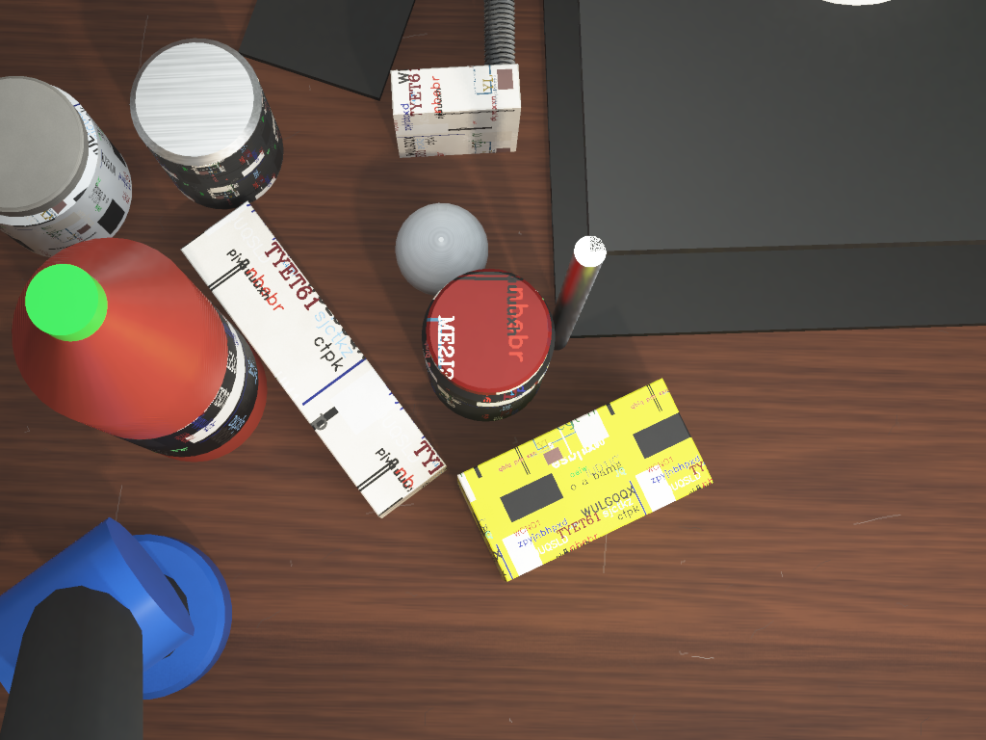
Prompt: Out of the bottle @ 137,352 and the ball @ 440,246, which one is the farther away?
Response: the ball

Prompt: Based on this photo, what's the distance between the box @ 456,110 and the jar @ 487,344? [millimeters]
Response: 148 mm

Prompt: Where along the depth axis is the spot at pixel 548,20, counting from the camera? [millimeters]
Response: 953 mm

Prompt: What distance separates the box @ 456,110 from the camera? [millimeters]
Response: 860 mm

